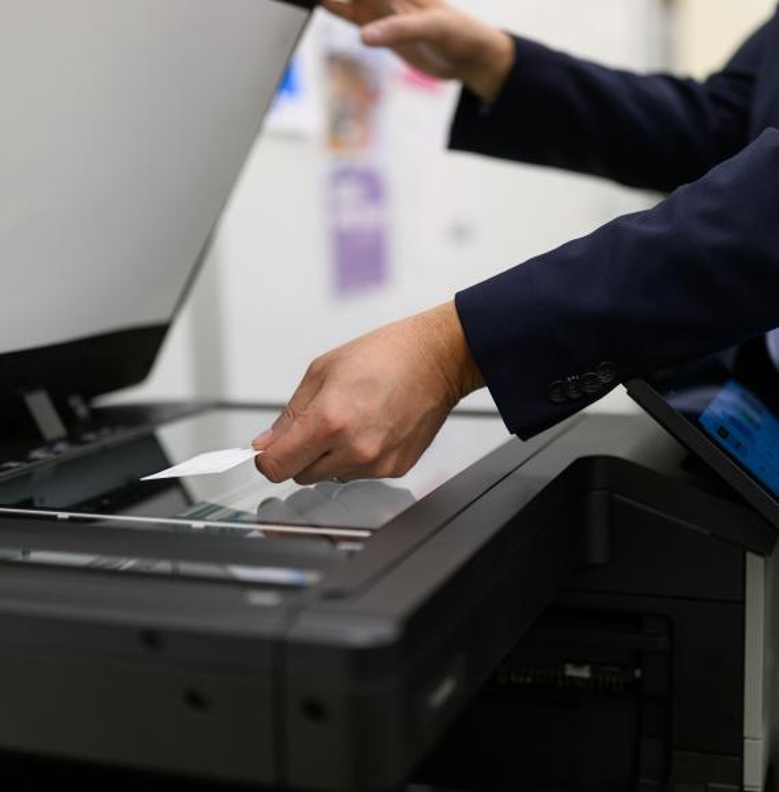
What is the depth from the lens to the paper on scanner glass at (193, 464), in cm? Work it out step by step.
Edges: (141, 478), (253, 459)
Physical span across the line of sight ~ 6.3 cm
Span in the image = sqrt((253 - 141)**2 + (478 - 459)**2) = 114 px
Focal length ~ 1100 px
Distance from the camera = focal length * physical span / span in the image = 1100 * 6.3 / 114 = 60.8 cm
